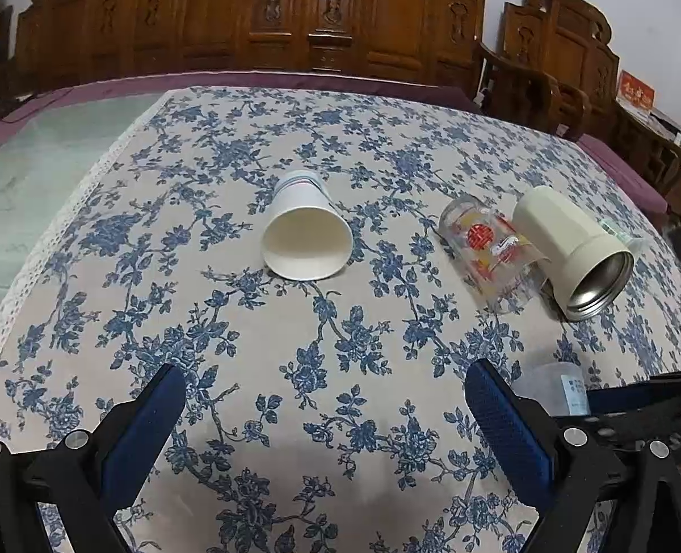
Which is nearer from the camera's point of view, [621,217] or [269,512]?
[269,512]

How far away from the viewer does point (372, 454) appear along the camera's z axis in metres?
0.195

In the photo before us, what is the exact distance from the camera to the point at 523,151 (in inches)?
22.74

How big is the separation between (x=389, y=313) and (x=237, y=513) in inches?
7.20

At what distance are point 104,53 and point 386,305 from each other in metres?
1.536

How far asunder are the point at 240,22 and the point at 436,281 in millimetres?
1255

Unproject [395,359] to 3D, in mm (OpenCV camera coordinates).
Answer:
(40, 60, 246)

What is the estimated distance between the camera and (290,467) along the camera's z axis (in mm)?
184

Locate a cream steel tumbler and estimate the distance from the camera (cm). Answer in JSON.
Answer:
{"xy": [574, 250], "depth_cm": 26.3}

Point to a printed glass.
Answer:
[491,253]

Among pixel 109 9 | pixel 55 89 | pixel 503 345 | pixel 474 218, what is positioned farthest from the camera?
pixel 55 89

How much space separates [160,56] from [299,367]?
138.7cm

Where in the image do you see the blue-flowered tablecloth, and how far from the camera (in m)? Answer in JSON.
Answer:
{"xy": [213, 334], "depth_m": 0.238}

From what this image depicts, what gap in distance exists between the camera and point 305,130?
0.485m

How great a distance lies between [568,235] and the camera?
275 millimetres

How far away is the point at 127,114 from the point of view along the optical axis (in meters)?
0.500

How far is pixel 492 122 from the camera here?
0.661 meters

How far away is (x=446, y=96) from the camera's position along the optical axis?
1.088 metres

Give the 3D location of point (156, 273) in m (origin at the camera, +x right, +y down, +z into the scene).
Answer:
(-0.155, -0.002, 0.267)

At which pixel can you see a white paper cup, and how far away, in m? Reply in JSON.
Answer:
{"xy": [306, 233], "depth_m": 0.260}

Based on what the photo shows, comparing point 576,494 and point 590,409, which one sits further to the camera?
point 590,409
